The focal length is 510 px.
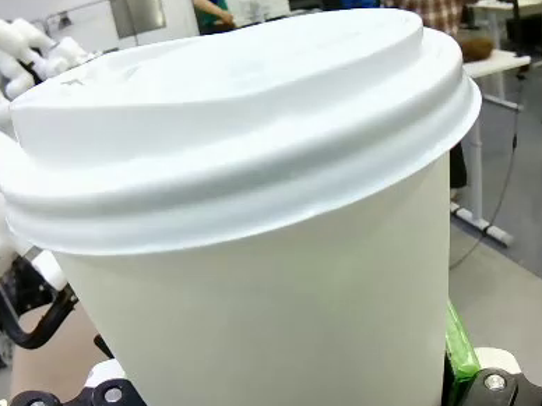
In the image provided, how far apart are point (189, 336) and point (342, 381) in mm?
25

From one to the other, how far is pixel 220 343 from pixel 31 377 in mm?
803

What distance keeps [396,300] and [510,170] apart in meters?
3.128

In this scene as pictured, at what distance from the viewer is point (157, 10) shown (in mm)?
5859

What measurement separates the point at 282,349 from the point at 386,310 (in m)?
0.016

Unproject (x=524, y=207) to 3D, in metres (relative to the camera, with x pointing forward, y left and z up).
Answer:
(2.473, -1.338, -0.031)

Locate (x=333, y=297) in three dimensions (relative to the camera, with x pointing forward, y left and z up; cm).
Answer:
(6.7, -0.8, -1.3)

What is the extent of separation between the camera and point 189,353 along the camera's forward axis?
0.235 ft

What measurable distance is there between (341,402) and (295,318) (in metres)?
0.022

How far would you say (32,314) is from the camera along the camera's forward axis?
0.897m

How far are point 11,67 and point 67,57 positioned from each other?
473 mm

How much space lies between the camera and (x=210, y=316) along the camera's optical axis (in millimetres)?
66

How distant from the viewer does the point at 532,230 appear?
2.272m

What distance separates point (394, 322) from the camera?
0.075 m

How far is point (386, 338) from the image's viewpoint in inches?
2.97

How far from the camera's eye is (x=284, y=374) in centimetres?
7.3

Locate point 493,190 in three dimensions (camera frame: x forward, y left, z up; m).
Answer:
(2.709, -1.262, 0.064)

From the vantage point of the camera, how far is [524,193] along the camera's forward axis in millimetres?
2596
